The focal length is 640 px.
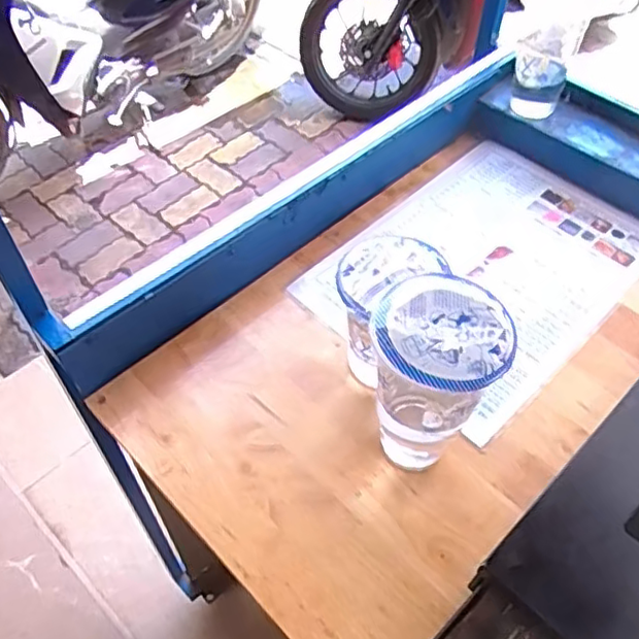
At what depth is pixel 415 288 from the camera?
0.533 metres

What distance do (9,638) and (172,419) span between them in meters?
0.819

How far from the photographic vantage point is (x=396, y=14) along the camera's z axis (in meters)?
2.323

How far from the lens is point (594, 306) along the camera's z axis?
30.29 inches

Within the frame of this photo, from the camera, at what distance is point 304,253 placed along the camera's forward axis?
0.810m

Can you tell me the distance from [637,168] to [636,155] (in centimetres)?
2.5

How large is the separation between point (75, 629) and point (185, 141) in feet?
5.553

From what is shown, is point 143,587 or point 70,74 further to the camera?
point 70,74

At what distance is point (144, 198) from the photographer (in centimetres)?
216.5

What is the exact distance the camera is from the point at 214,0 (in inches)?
96.47

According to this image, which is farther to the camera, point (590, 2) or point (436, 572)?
point (590, 2)

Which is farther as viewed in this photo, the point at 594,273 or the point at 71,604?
the point at 71,604

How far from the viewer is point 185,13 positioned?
230.8 cm

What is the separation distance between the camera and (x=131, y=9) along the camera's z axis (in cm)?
223.2

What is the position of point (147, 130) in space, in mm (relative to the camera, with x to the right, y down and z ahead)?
(-647, -713, 2432)

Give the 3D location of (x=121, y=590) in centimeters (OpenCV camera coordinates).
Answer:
(-42.9, 58.5, 139.4)

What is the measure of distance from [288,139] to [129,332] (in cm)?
188.8

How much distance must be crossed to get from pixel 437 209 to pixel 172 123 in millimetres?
1810

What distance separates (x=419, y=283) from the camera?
1.752 feet

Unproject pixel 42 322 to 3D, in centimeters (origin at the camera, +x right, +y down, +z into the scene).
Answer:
(-27.2, 0.3, 63.4)

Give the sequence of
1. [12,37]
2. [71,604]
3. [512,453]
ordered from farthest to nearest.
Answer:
1. [12,37]
2. [71,604]
3. [512,453]

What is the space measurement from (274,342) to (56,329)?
228 millimetres

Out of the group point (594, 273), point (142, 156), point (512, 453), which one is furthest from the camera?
point (142, 156)
